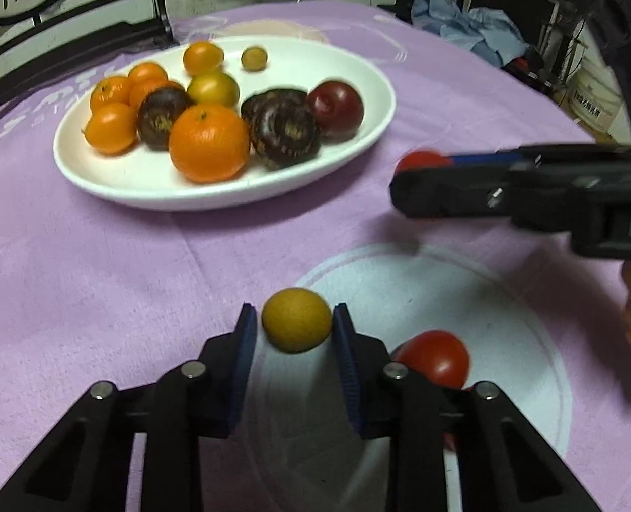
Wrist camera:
Q: Estimate the camera's range to the spot at pixel (299, 489).
A: 0.09 metres
Q: For this image, is the camera closer to the spot at pixel (115, 270) or not, when compared with the spot at pixel (110, 402)? True or false?
A: False
Q: distance the spot at pixel (110, 402) and the spot at pixel (299, 489)
A: 0.07 metres
Q: The spot at pixel (111, 179) is it farther from camera than the spot at pixel (429, 171)? True or false?
A: True
Q: how far away is the spot at pixel (235, 395) from the camera in this shot
A: 0.08 metres
Q: Checking: how far is the spot at pixel (197, 403) from my camera right now?
A: 0.07 metres
Q: What is the Euclidean distance between the spot at pixel (197, 403) and the spot at pixel (115, 270)?
A: 0.10 metres
